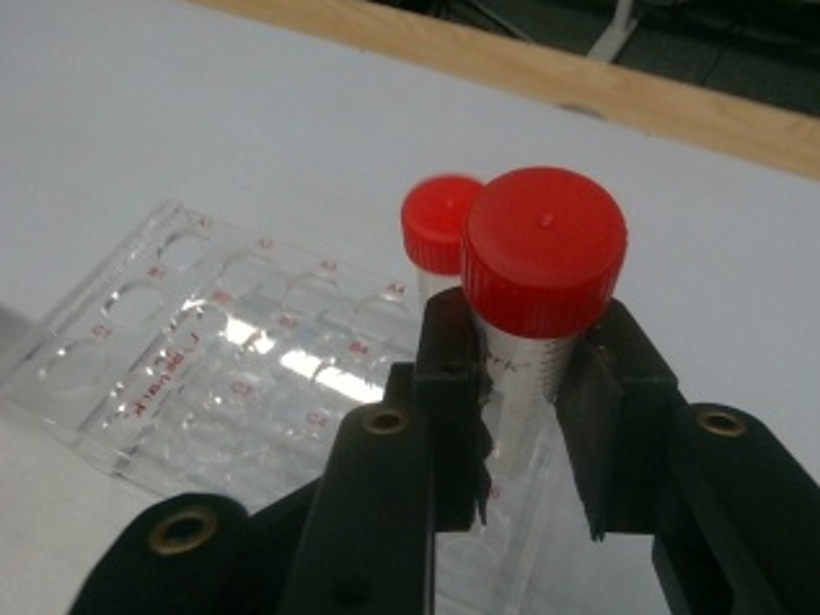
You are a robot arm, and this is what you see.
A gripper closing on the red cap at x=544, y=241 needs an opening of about two centimetres.
